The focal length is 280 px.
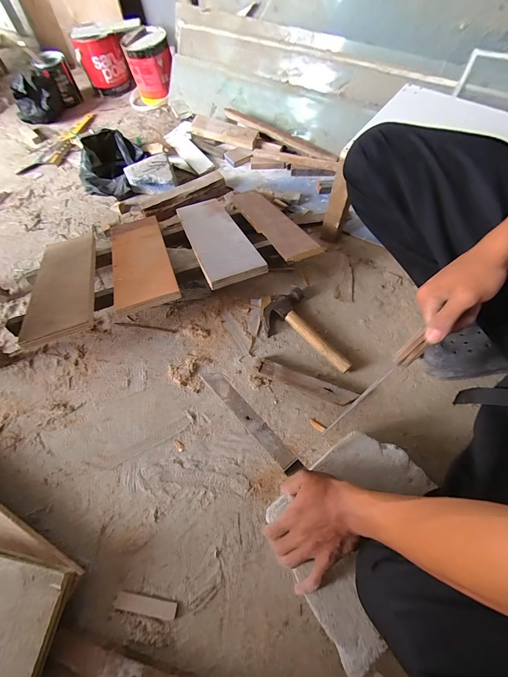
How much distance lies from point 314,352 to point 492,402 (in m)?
0.292

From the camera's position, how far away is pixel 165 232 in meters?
0.666

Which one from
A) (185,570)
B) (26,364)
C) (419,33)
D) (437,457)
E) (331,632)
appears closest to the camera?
(331,632)

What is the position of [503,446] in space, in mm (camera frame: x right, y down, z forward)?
(298, 129, 330)

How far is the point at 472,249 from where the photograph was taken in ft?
1.046

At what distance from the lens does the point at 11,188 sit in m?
0.839

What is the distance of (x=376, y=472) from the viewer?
1.390 ft

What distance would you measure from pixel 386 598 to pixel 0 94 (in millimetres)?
1899

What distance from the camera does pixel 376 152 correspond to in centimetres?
40.5

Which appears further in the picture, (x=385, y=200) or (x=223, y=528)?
(x=223, y=528)

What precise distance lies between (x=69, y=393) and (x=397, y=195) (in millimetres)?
680

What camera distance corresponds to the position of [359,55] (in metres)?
0.752

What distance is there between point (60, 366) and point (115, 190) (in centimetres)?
50.3

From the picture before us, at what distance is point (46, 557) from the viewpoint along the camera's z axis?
1.359 feet

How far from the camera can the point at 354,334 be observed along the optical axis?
59.9 cm

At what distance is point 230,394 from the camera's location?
466 mm

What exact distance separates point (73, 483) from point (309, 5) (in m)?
1.294

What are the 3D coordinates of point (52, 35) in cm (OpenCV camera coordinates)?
(-86.2, -129.3, 118.3)

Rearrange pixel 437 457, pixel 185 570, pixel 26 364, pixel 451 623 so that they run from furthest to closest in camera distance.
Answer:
pixel 26 364
pixel 437 457
pixel 185 570
pixel 451 623

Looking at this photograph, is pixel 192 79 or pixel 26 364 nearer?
pixel 26 364

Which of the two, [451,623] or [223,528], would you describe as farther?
[223,528]

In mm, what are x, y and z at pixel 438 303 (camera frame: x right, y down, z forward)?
(223, -43, 333)

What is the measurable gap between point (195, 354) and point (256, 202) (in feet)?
1.363
